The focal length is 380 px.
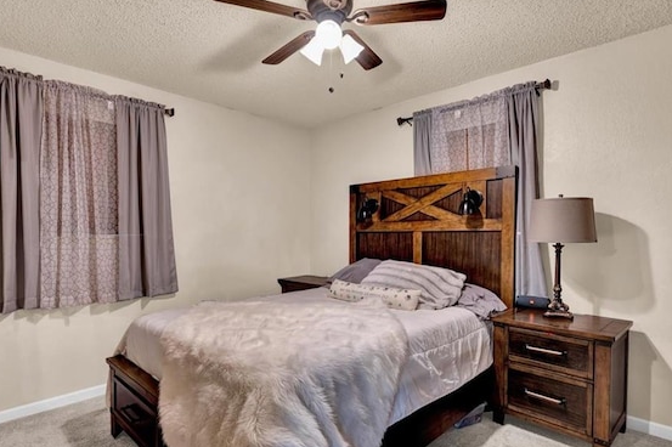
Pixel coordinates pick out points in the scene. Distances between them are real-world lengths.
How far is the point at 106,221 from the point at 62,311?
2.44 ft

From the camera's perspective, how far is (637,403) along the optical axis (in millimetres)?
2427

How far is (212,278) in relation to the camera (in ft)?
12.4

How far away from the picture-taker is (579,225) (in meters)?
2.31

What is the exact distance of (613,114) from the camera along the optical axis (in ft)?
8.33

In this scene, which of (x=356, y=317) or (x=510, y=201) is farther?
(x=510, y=201)

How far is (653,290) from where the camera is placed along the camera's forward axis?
238 cm

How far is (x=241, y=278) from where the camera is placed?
13.2 feet

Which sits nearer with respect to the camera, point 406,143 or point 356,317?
point 356,317

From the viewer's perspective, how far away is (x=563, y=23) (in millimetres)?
2325

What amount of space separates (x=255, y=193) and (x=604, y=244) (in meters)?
3.19

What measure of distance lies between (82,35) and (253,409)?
258 cm

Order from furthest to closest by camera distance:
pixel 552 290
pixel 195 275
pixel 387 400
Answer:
pixel 195 275, pixel 552 290, pixel 387 400

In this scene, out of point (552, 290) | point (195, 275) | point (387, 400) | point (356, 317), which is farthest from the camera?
point (195, 275)

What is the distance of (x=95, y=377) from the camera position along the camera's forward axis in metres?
3.08

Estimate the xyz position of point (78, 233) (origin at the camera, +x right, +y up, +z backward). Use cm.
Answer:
(-197, -8, -293)

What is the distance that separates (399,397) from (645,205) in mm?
2034

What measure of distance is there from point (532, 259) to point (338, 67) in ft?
6.82

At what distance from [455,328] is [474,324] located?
245 millimetres

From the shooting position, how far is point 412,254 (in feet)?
11.1

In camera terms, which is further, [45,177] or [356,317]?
[45,177]

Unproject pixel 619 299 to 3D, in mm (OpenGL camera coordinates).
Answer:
(1903, -511, -2498)

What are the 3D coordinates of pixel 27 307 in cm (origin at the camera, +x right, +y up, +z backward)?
(-216, -59, -269)
